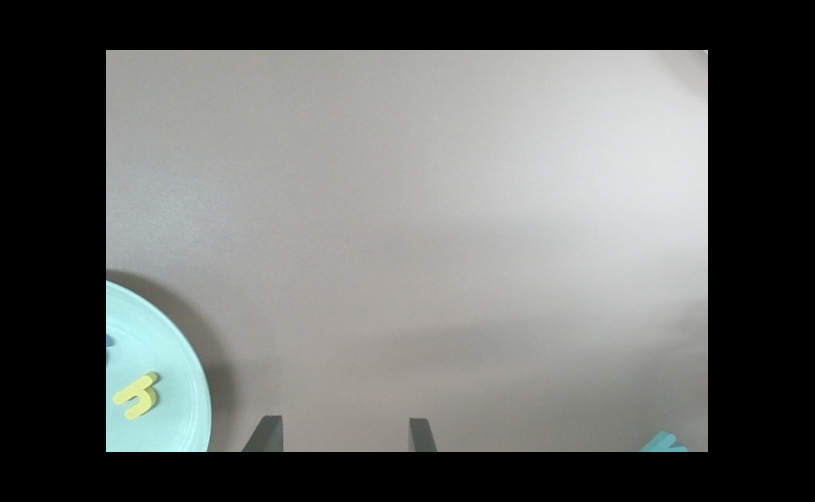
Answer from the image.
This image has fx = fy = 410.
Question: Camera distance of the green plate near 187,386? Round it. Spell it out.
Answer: Thirty-one centimetres

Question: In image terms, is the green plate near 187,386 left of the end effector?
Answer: Yep

